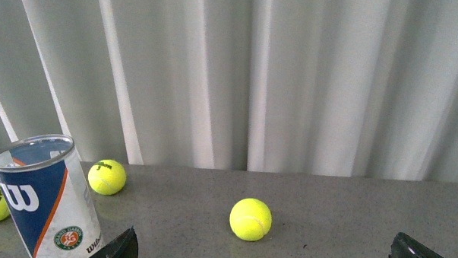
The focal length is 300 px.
What distance along the pointing axis separates the jaws from the can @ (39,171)? No need to be exact. Spell it out.

Six inches.

what's the side-to-side gap from the fingers to the can
No need to be exact. Spell it out.

Seven inches left.

